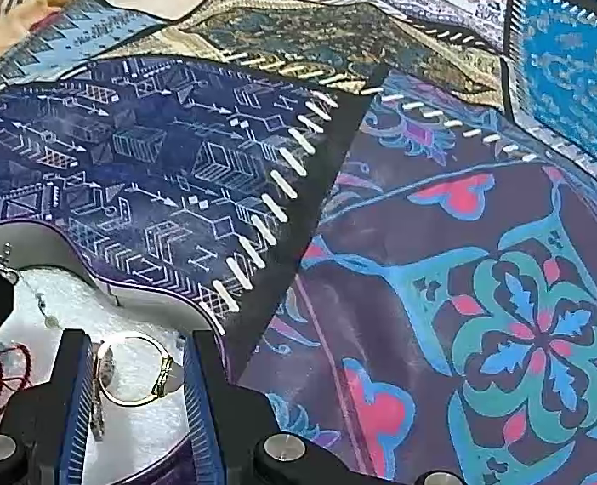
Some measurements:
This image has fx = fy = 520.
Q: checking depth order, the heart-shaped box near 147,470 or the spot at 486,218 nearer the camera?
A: The heart-shaped box near 147,470
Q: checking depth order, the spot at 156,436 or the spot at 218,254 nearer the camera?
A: The spot at 156,436
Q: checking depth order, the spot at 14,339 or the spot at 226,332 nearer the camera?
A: The spot at 14,339
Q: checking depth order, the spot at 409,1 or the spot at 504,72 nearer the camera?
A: The spot at 504,72
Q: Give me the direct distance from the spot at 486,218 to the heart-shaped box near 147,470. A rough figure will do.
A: 6in
